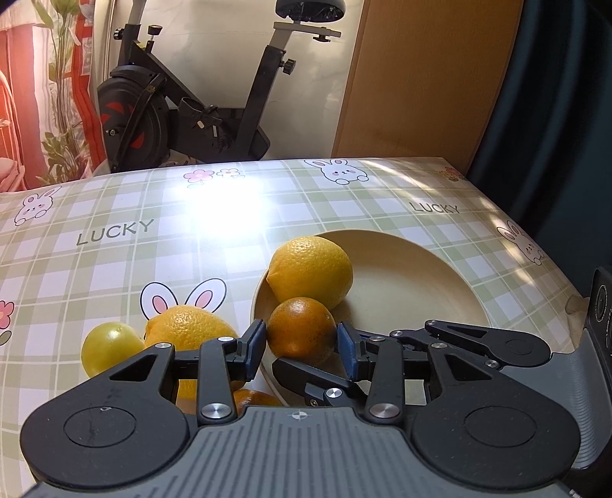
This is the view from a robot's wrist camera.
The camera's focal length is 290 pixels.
[request] Which one is deeper in the image, pixel (476, 392) or pixel (528, 342)?
[reply] pixel (528, 342)
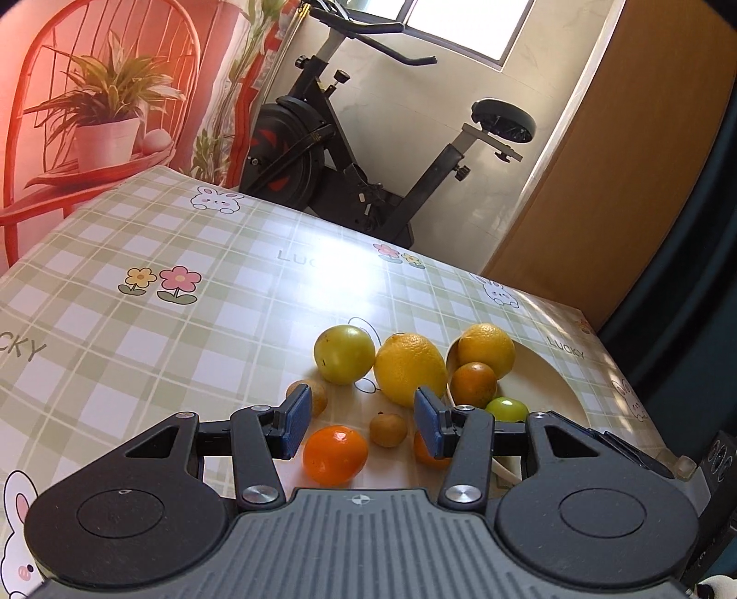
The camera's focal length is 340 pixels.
[request] Which one is deeper in the image, pixel (97, 167) or pixel (432, 227)?
[reply] pixel (432, 227)
